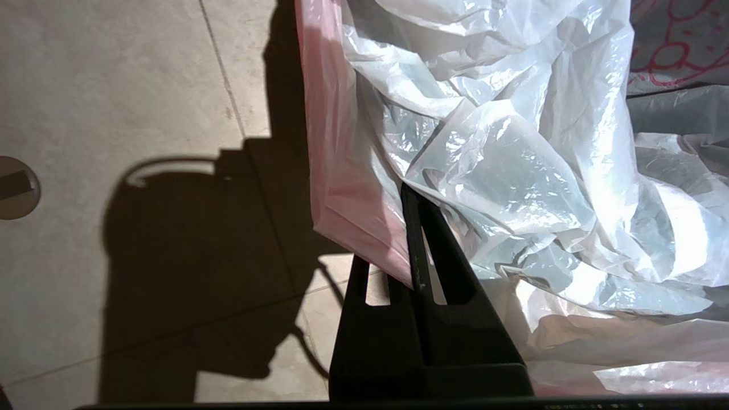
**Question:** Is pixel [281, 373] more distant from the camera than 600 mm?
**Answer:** No

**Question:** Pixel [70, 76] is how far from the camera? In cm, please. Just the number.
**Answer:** 32.9

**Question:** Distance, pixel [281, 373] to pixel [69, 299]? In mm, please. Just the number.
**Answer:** 219

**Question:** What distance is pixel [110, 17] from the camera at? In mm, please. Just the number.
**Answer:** 326

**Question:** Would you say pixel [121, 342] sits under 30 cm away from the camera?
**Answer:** No

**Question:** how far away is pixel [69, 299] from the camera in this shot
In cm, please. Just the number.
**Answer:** 35.6

